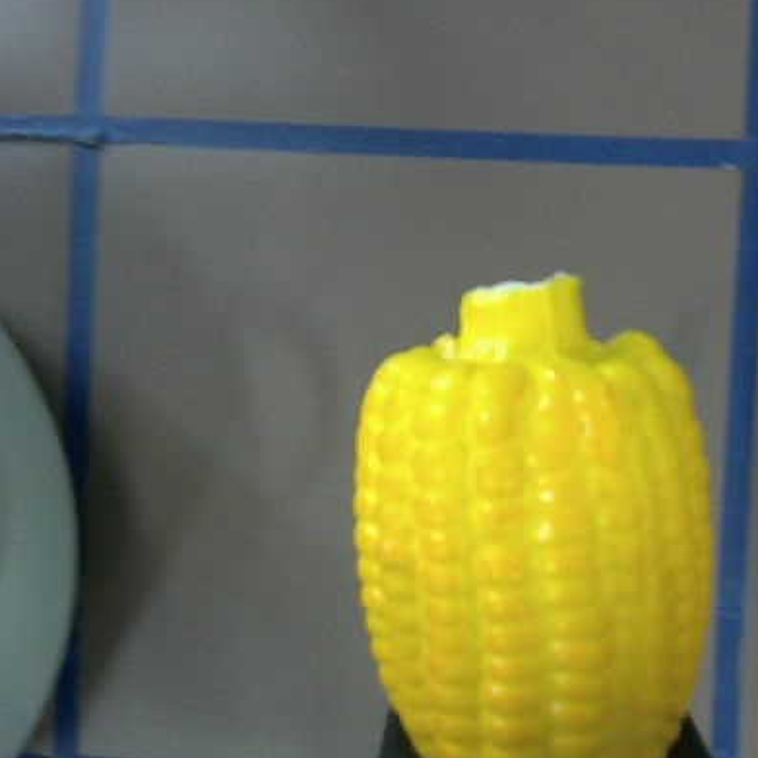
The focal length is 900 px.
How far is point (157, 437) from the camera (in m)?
0.334
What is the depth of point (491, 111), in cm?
32.2
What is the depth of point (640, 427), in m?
0.113
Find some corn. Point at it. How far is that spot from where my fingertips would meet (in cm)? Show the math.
Where the fingertips would meet: at (532, 732), depth ≈ 16.0 cm
Corn: at (532, 532), depth ≈ 10.8 cm
Forward = object depth - fingertip depth = 10.8 - 16.0 = -5.2 cm
Right of the fingertips ≈ -0.4 cm
Down from the fingertips ≈ -4.3 cm
Distance = sqrt(forward^2 + right^2 + down^2) = sqrt((-5.2)^2 + (-0.4)^2 + (-4.3)^2) = 6.8 cm
